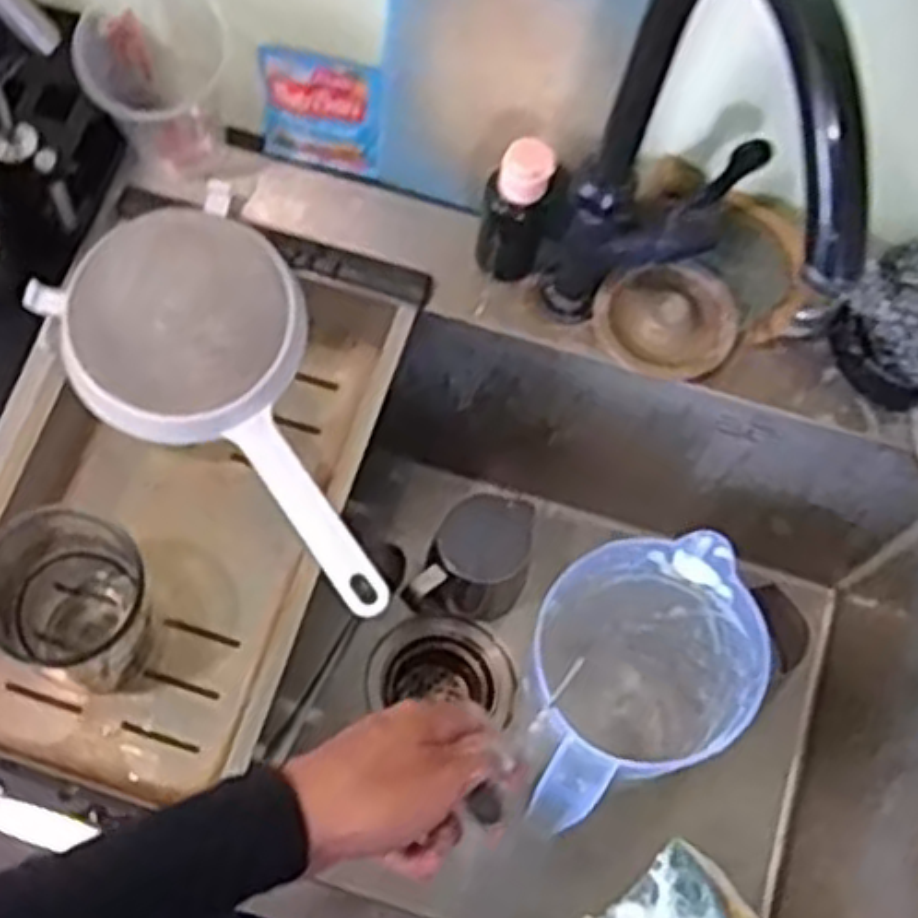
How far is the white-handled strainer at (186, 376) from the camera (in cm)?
65.6
